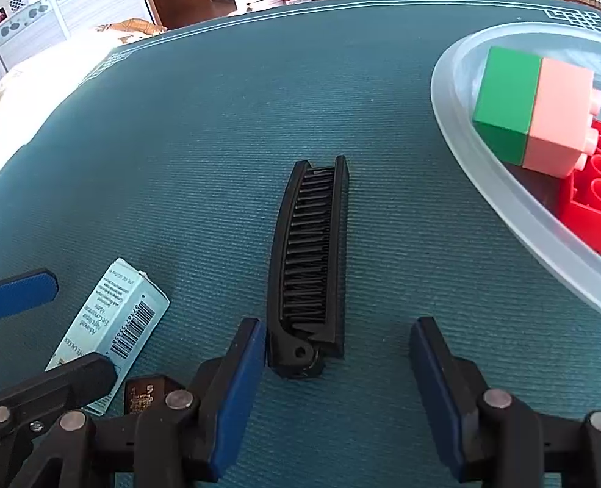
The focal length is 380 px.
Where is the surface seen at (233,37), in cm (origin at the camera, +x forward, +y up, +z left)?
(38.9, 24.0, 8.3)

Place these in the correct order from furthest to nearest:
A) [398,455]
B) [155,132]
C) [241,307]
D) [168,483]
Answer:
[155,132]
[241,307]
[398,455]
[168,483]

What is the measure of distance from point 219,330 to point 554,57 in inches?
9.27

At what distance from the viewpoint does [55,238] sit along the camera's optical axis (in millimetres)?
218

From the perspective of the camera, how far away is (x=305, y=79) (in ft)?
0.853

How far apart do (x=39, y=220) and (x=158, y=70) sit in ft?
0.763

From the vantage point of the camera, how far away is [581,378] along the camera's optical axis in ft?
0.297

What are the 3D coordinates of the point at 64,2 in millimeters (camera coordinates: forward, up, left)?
(2291, 2054, 2139)

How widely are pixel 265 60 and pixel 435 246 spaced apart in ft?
0.821

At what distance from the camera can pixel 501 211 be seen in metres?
0.092

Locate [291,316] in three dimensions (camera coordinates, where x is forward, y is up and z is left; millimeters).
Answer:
(124, -24, 3)

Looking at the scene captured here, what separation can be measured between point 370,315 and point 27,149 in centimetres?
46.6

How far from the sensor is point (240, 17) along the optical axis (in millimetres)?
448

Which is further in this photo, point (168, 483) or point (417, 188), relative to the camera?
point (417, 188)

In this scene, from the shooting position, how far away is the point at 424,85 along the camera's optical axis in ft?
0.719

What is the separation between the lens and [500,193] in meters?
0.094

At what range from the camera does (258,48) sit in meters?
0.335

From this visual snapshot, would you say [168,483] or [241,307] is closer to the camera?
[168,483]

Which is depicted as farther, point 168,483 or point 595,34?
point 595,34

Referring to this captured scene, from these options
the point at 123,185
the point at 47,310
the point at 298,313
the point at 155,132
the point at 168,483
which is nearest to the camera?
the point at 168,483

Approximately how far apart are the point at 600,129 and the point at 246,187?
17.5 centimetres

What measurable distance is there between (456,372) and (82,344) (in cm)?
13.3

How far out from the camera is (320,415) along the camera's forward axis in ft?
0.366
